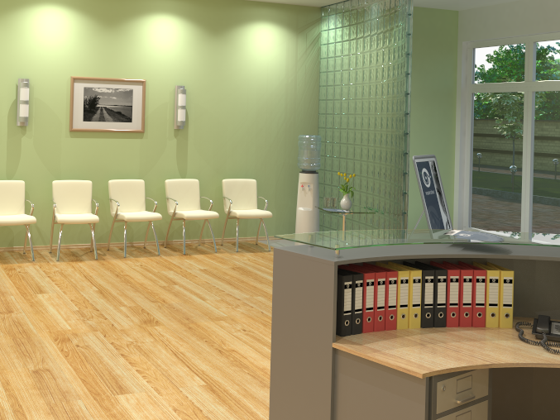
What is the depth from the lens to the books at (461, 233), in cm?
386.7
